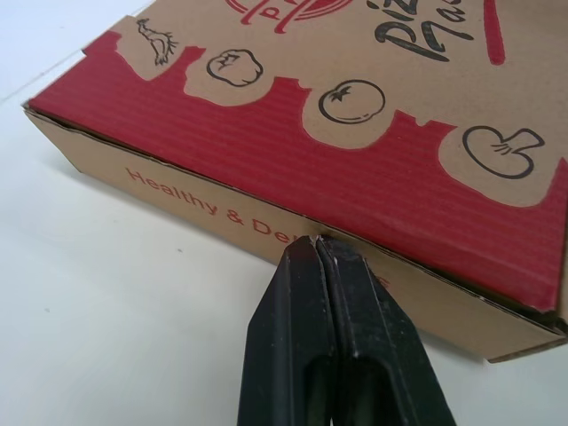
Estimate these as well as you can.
Relative to the camera, the spot at x=508, y=155 sits at a depth of 3.9 inches.
The camera depth at the spot at x=311, y=150 is 4.0 inches.
The vector from the spot at x=286, y=65 to the spot at x=230, y=277 has a length of 3.1 inches.
